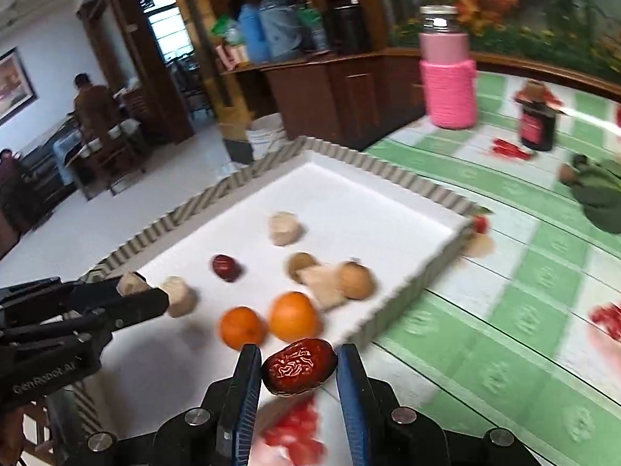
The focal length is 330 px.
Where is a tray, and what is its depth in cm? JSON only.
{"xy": [343, 203], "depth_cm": 31.8}
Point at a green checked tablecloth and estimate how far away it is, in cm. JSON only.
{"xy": [529, 399], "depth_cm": 14.9}
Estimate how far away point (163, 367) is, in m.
0.232
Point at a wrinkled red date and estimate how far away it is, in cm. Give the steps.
Location: (299, 365)
Edge pixels: (267, 387), (332, 348)
Size in the image = √((332 − 267)² + (387 − 348)²) = 76 px
True size ≈ 2.7 cm
Distance from the camera = focal length × true size / size in the image = 330 × 2.7 / 76 = 11.7 cm
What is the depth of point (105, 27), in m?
2.970
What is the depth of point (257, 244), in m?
0.305
